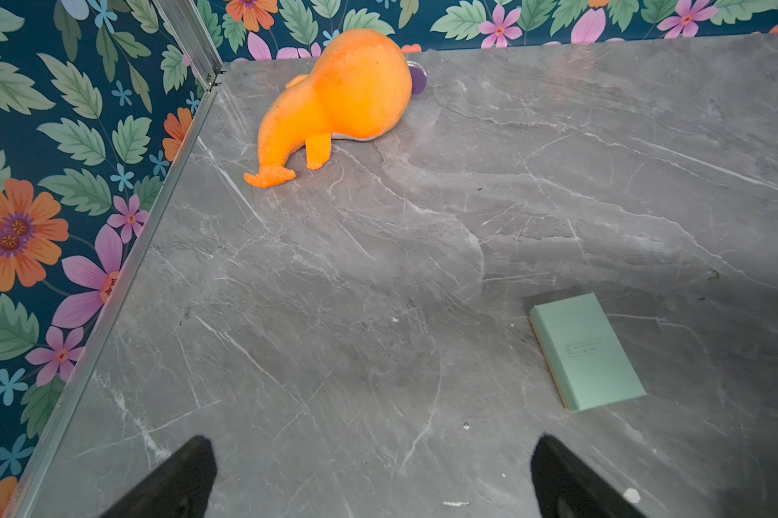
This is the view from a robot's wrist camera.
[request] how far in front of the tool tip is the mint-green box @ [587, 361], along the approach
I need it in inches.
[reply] 5.6 inches
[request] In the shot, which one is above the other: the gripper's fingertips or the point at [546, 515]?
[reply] the gripper's fingertips
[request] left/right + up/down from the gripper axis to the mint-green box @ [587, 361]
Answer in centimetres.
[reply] 16.9 centimetres right, 9.6 centimetres down
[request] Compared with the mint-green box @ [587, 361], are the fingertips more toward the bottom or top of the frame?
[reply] bottom
